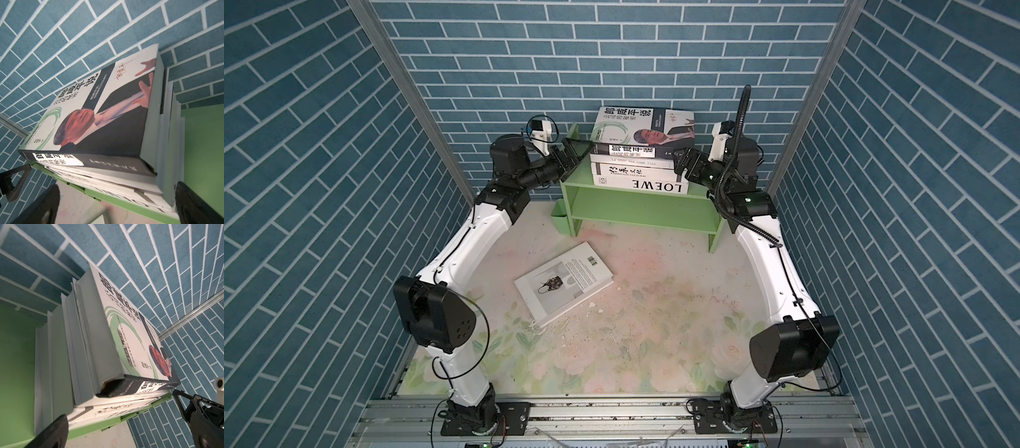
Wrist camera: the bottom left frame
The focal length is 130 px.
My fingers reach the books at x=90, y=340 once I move 44 mm to the left, 27 mm up and 75 mm forward.
